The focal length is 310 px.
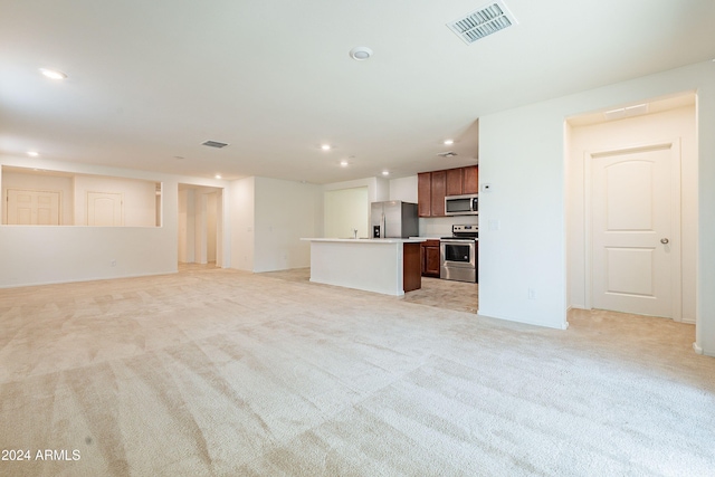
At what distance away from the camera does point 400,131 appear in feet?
14.8

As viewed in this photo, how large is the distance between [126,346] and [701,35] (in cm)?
535

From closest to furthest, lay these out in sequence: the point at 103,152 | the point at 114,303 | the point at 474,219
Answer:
the point at 114,303
the point at 103,152
the point at 474,219

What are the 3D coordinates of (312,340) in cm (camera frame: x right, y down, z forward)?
(-44, 100, 300)

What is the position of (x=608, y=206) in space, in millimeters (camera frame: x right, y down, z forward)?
(3428, -443, 4184)

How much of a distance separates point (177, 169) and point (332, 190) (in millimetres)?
4232

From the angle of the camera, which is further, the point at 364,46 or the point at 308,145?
the point at 308,145

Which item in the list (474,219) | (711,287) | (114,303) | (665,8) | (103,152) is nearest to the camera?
(665,8)

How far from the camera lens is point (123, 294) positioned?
516 centimetres

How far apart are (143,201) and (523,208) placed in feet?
30.9

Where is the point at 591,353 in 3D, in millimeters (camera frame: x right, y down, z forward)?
(2068, 1017, 2705)

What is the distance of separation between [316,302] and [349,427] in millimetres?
3030

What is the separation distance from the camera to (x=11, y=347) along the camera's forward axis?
109 inches

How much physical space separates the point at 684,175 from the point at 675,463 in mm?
3700

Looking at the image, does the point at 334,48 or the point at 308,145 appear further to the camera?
the point at 308,145

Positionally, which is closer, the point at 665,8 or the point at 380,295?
the point at 665,8

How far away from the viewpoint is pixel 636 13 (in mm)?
2053

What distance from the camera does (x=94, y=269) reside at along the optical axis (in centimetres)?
687

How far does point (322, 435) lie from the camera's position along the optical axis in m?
1.60

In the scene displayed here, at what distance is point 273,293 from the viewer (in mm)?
5320

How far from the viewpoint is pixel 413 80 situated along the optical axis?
9.76 ft

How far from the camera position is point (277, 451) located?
1479 mm

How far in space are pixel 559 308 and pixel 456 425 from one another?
2.43 meters
